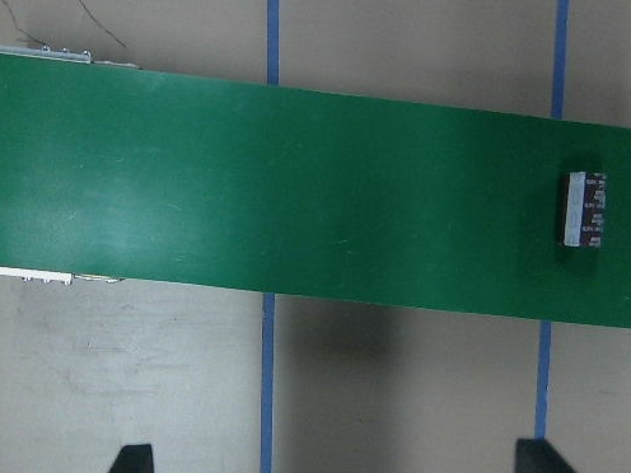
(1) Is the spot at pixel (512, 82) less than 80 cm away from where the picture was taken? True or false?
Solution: true
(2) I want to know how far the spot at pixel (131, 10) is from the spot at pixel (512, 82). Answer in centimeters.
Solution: approximately 32.5 cm
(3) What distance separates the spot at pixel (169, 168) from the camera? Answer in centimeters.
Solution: approximately 41.9 cm
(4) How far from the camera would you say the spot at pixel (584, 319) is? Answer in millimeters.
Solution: approximately 456 mm
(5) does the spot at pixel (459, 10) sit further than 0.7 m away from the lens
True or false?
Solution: false
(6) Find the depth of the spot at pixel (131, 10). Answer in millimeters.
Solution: approximately 479 mm
